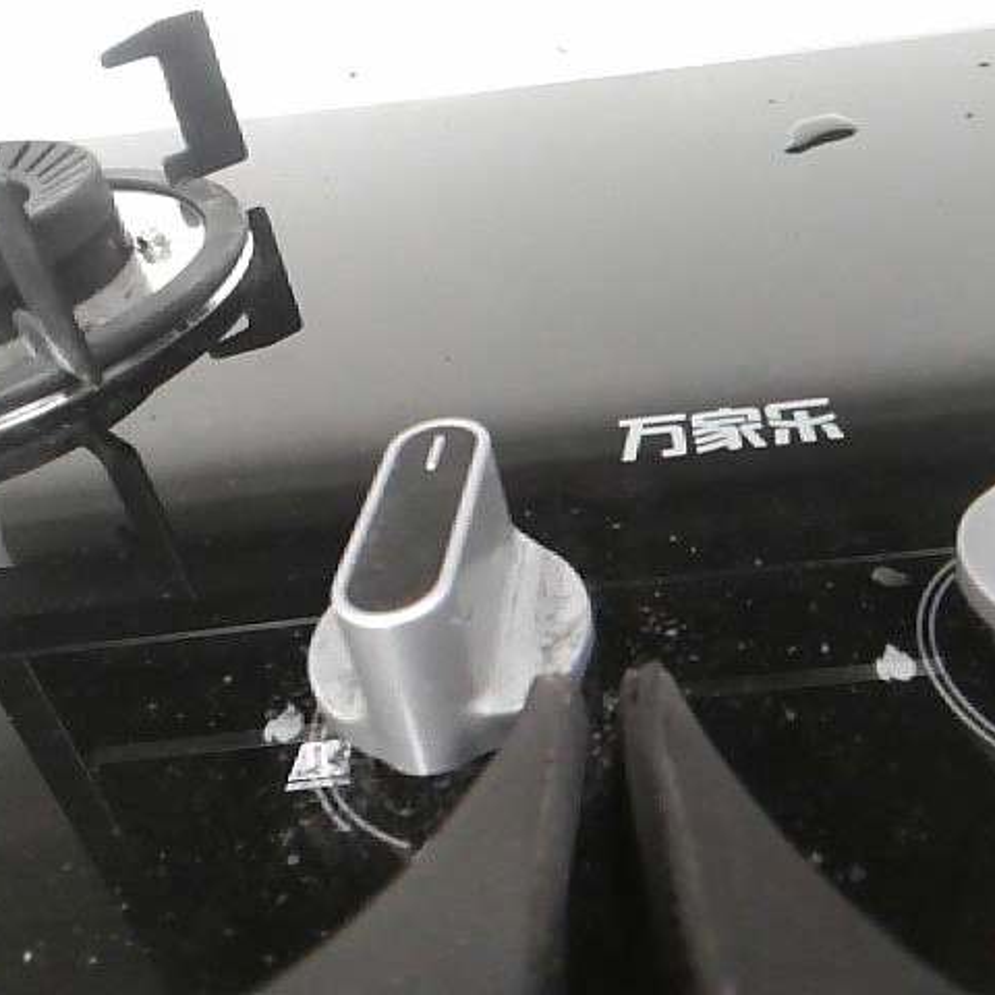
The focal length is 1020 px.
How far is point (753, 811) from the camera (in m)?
0.08
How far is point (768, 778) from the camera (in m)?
0.15
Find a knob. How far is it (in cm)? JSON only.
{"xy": [452, 610], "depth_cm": 12.8}
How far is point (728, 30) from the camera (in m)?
0.51
